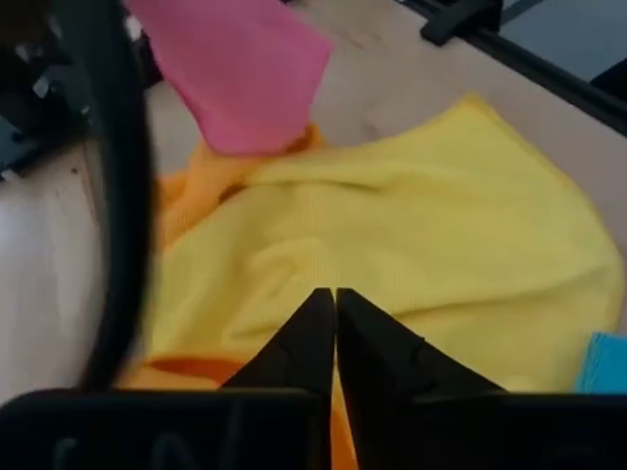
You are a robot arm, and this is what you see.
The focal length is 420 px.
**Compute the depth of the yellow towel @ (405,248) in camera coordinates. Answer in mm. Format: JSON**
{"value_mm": 227}

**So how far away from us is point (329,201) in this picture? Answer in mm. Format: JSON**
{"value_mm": 250}

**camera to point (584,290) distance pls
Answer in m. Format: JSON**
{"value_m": 0.204}

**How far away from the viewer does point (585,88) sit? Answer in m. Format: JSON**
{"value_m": 0.282}

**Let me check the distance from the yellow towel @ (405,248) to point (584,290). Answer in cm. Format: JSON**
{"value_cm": 8.6}

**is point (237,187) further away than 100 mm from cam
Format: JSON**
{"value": true}

